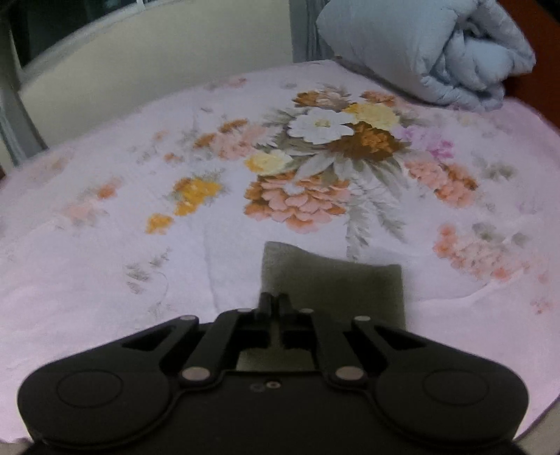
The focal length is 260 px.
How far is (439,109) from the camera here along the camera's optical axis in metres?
0.457

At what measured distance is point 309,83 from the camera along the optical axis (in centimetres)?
59.5

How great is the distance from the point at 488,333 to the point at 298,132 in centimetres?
39.1

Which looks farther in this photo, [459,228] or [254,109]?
[254,109]

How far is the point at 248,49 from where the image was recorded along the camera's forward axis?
3.476 ft

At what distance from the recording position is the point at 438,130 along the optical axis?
0.390 metres

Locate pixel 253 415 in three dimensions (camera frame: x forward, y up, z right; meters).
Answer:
(0.043, -0.035, -0.004)

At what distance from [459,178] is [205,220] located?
352mm

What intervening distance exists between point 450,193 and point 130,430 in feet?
1.211

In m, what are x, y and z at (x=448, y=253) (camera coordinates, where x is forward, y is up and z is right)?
(0.225, -0.016, 0.179)

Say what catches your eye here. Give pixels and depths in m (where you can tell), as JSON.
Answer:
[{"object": "sheet", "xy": [105, 245], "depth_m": 0.295}, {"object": "rolled light blue quilt", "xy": [438, 52], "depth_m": 0.332}, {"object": "pants", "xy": [333, 276]}]

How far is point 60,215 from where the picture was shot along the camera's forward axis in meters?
0.368

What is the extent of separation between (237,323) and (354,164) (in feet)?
0.986

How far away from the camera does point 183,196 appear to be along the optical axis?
333 millimetres

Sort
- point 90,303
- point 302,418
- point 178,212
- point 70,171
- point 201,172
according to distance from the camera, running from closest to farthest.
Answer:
point 302,418
point 90,303
point 178,212
point 201,172
point 70,171

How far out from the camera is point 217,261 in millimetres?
256

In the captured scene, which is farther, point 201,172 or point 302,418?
point 201,172

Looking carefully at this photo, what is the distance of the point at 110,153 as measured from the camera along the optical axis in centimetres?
48.6
